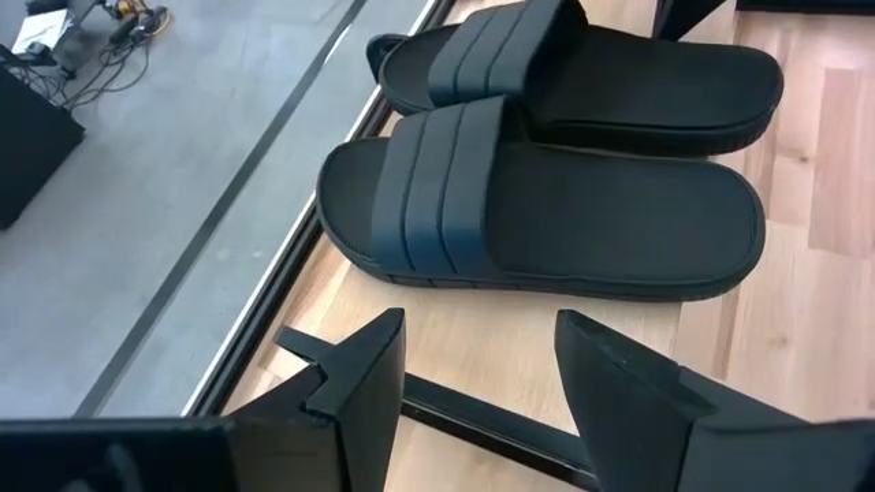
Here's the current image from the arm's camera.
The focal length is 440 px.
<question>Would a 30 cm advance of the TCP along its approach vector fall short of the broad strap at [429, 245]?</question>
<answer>No</answer>
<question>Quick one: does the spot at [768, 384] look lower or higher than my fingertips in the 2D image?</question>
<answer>Lower</answer>
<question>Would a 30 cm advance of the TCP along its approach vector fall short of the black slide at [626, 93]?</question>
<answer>No</answer>
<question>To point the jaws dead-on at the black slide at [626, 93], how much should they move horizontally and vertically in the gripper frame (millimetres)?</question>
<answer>Right: 110 mm, up: 54 mm</answer>
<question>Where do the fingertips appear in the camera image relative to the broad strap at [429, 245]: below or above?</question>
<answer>Below</answer>
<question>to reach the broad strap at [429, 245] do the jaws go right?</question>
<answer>No</answer>
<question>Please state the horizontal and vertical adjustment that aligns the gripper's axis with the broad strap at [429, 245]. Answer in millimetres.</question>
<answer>Left: 17 mm, down: 27 mm</answer>
